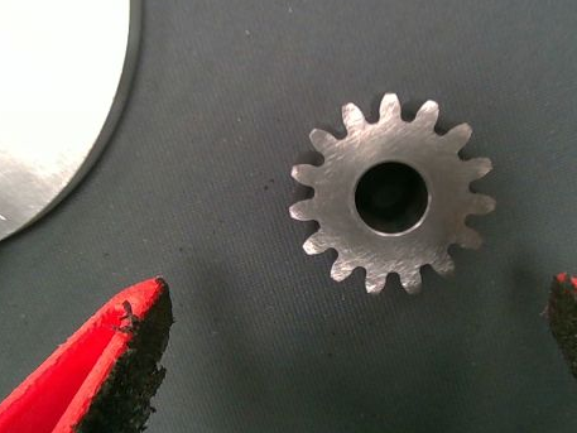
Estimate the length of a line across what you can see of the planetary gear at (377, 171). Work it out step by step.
Real span: about 3.9 cm
Edges: (342, 112), (437, 272)
Span in pixels = sqrt((437 - 342)^2 + (272 - 112)^2) = 186 px
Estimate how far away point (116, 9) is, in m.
0.113
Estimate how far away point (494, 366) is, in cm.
13.2
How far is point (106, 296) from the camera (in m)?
0.131
